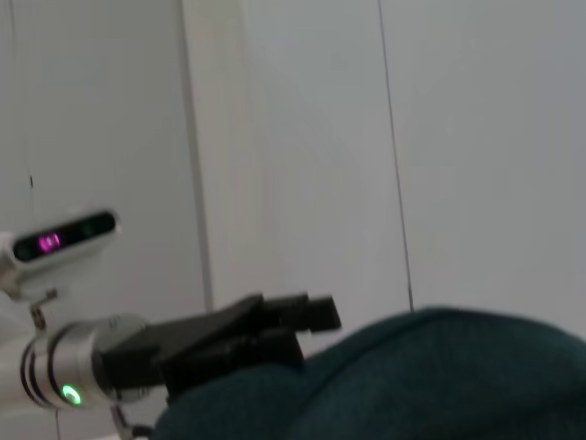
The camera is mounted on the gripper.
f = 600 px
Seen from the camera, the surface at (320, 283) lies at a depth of 36.7 inches.
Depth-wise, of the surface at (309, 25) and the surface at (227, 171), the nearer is the surface at (309, 25).
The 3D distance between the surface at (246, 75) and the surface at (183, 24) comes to 12.4 inches.
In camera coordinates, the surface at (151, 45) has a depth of 50.0 inches.
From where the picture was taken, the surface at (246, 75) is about 42.0 inches away.
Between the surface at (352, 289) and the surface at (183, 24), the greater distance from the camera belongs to the surface at (183, 24).
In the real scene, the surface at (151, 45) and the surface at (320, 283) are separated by 26.0 inches, point to point.
